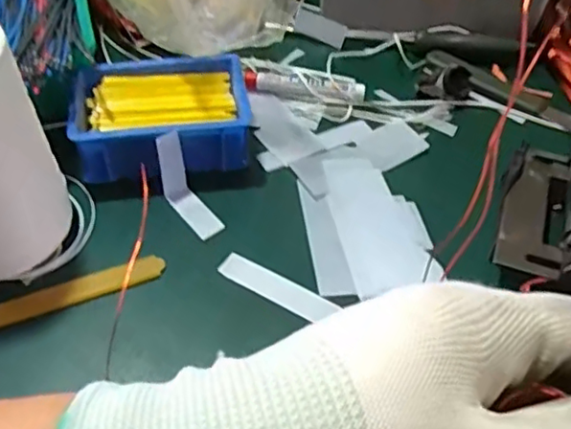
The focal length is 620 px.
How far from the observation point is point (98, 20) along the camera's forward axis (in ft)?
2.119

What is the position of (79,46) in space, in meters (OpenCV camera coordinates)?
(-0.171, -0.139, 0.510)

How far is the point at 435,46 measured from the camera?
645 millimetres

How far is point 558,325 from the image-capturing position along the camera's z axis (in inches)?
6.91

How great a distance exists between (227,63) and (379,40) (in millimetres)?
192

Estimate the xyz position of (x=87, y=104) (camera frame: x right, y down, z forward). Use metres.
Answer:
(-0.169, -0.093, 0.521)

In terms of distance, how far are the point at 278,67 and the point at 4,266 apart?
1.090 ft

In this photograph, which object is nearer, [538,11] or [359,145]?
[359,145]

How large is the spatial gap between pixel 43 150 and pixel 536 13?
0.486 m

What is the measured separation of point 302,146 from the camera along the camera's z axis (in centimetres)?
55.7

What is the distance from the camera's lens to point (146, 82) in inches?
21.38

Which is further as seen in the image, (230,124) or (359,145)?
(359,145)

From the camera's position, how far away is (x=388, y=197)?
0.525 meters

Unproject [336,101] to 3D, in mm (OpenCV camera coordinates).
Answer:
(48, -107, 598)

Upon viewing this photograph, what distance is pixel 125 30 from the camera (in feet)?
2.122

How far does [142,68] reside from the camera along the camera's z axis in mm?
544

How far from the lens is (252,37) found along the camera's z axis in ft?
1.670

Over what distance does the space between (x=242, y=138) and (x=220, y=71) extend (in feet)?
0.245

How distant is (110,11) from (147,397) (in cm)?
57.1

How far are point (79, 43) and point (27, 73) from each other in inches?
2.26

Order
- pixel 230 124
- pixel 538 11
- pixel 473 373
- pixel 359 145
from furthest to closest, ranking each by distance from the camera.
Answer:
pixel 538 11, pixel 359 145, pixel 230 124, pixel 473 373

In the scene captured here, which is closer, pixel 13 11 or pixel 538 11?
pixel 13 11

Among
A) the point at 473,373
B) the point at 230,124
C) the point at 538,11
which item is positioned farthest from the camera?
the point at 538,11
